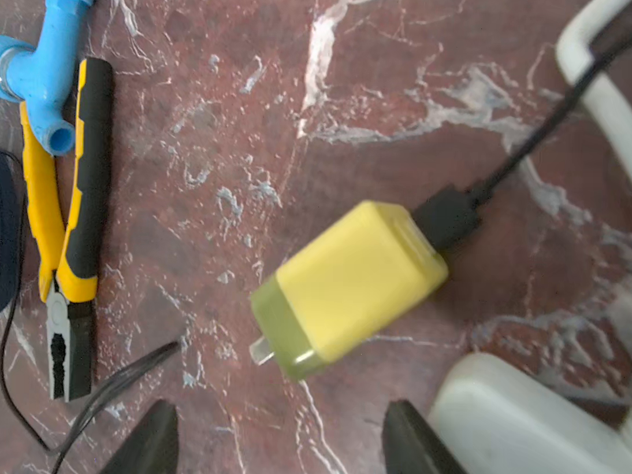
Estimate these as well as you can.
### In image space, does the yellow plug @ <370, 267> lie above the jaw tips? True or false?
true

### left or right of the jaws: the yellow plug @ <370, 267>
right

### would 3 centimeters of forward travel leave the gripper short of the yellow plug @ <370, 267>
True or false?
false

